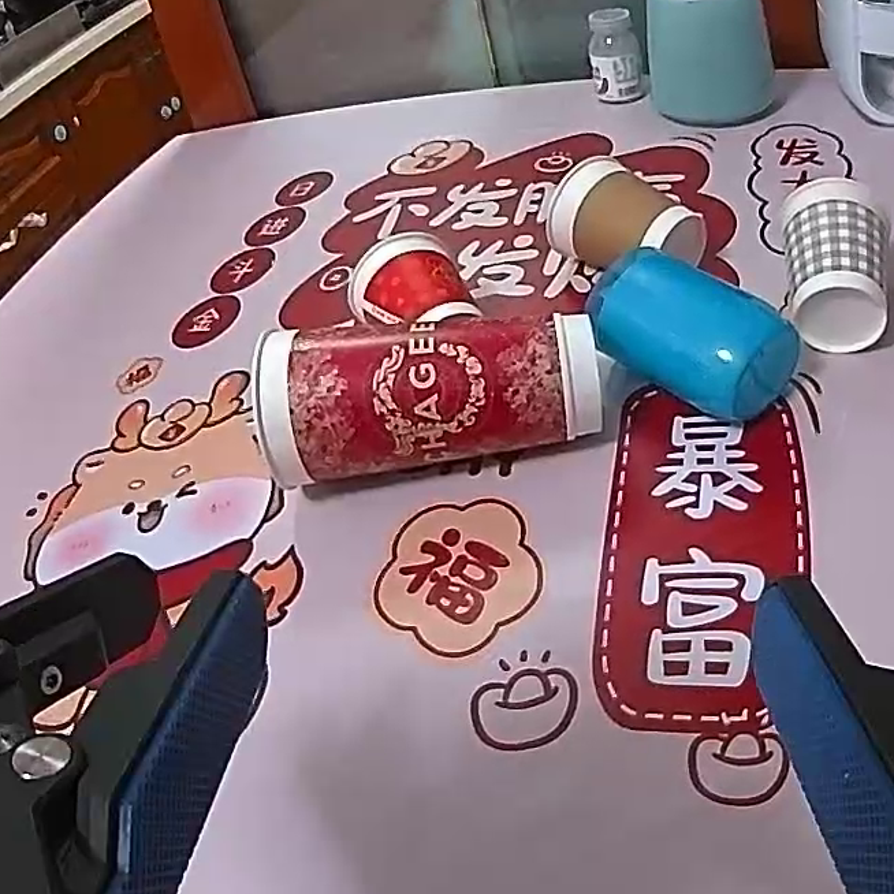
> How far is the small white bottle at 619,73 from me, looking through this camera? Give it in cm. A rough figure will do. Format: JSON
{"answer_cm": 77}
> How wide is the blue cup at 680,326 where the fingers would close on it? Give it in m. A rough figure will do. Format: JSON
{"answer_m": 0.07}
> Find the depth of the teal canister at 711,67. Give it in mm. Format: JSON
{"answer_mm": 679}
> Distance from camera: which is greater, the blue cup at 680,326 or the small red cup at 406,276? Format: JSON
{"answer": "small red cup"}
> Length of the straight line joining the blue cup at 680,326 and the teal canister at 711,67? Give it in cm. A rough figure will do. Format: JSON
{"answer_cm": 36}
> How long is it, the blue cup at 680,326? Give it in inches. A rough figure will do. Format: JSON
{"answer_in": 5}
